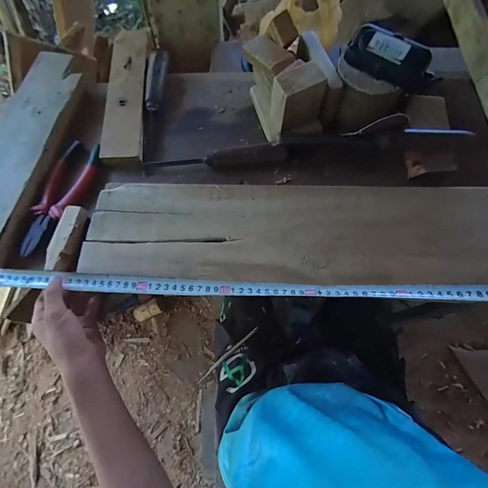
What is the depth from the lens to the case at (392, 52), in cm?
39.3
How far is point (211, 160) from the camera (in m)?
0.417
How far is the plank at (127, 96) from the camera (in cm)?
47.5
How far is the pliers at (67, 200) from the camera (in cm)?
41.1
